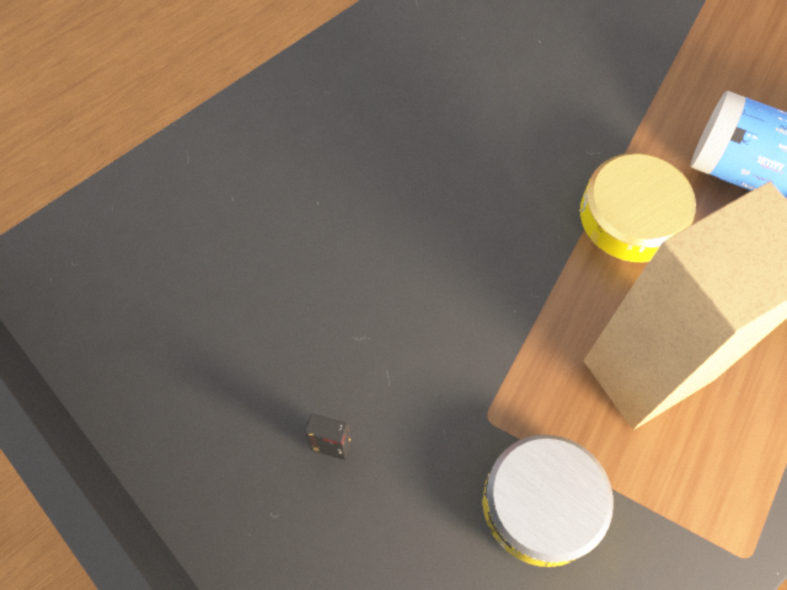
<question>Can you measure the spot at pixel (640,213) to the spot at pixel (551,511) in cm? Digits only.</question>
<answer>24.3</answer>
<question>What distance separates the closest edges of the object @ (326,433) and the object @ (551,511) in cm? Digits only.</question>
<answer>10.1</answer>
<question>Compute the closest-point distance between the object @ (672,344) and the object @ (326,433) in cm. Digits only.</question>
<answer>18.6</answer>
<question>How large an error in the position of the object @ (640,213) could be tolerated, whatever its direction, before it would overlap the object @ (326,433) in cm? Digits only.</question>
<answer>25.1</answer>
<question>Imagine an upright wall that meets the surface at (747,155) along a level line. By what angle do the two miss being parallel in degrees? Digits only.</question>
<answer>36</answer>
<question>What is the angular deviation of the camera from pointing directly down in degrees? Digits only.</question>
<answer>24</answer>
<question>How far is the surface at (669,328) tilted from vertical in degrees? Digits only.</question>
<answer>0</answer>
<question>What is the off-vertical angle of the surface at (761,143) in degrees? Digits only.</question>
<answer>58</answer>
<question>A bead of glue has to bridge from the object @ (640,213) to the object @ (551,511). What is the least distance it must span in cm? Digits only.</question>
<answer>16.3</answer>
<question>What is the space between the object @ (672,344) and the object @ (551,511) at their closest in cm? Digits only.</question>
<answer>4.6</answer>
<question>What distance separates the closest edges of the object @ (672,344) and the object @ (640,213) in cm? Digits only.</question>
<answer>4.4</answer>
